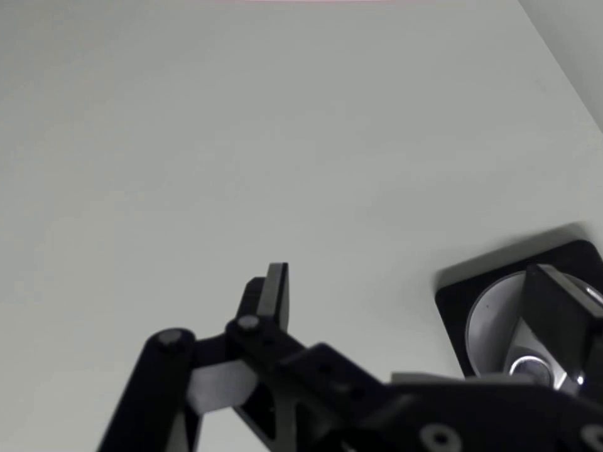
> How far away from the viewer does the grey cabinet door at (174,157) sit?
~36.8 cm
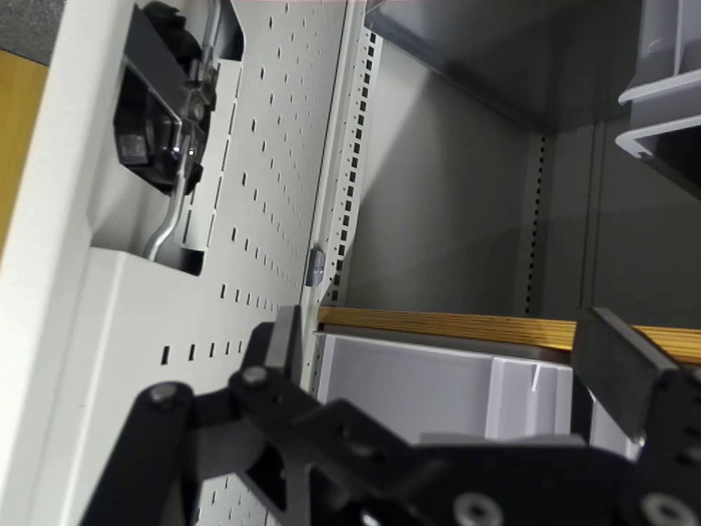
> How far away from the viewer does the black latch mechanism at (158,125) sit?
~21.7 cm
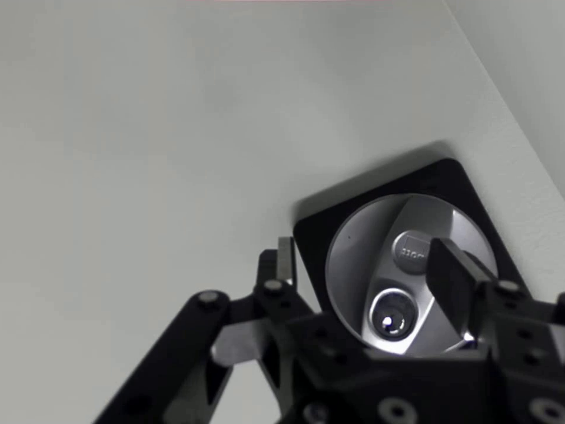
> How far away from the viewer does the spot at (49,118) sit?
~26.2 cm
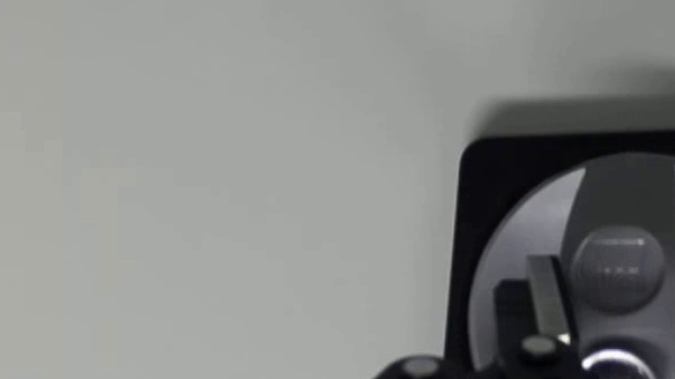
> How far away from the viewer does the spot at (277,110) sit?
~27.0 cm
